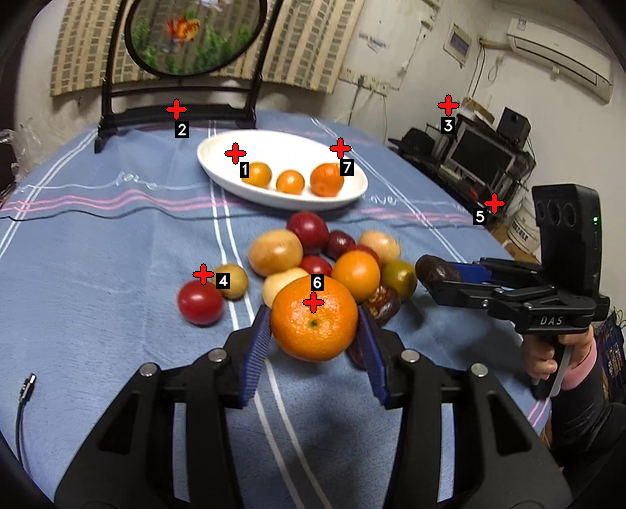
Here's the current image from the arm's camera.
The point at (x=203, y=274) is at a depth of 181 millimetres.
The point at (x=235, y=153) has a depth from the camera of 352 millimetres.
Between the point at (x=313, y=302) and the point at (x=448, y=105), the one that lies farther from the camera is the point at (x=448, y=105).
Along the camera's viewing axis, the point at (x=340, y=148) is 519 millimetres out.
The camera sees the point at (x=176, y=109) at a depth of 393 millimetres.
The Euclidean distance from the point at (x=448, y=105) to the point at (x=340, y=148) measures 1407 millimetres.
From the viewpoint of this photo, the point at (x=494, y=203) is 1005 millimetres away.
